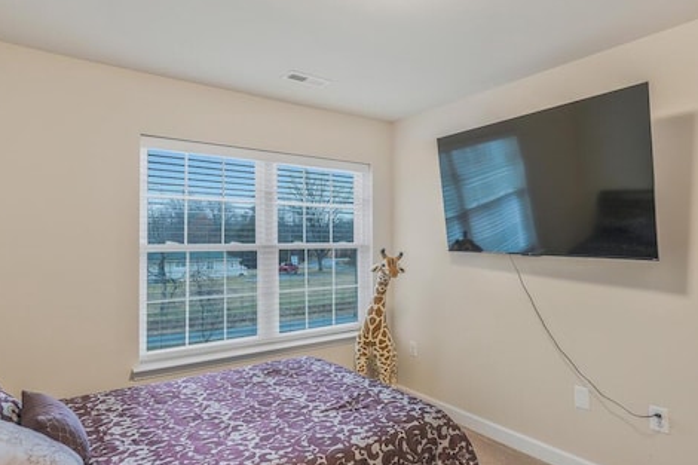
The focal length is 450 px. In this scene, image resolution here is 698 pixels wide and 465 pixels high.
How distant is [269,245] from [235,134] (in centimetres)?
85

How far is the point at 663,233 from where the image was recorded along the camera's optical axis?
7.04 feet

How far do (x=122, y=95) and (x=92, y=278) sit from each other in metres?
1.12

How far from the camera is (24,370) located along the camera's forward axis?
259 cm

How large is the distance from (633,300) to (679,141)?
2.78 feet

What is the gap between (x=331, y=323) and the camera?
12.5 feet

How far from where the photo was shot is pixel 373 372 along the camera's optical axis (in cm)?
363

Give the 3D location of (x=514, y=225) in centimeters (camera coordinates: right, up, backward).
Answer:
(103, 5, -269)

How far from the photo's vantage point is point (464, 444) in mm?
2002

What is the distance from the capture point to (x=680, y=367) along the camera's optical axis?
2.08 m

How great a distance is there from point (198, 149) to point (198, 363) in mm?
1445

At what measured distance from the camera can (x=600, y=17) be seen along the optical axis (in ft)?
6.75

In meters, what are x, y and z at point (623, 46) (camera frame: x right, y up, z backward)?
(1.50, 1.01, -2.34)

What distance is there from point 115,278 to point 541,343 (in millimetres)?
2678

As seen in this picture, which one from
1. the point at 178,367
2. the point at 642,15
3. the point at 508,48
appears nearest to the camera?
the point at 642,15

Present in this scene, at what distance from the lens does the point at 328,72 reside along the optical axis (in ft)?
9.29

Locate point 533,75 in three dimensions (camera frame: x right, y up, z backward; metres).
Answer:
(1.19, 1.01, -2.79)

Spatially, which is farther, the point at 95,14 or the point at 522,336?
the point at 522,336

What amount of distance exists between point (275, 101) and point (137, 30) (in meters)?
1.20

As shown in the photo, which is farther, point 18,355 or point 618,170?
point 18,355

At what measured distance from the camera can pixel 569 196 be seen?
2.35 metres

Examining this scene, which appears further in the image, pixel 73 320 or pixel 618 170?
pixel 73 320

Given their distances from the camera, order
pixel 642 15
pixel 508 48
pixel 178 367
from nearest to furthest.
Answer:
1. pixel 642 15
2. pixel 508 48
3. pixel 178 367
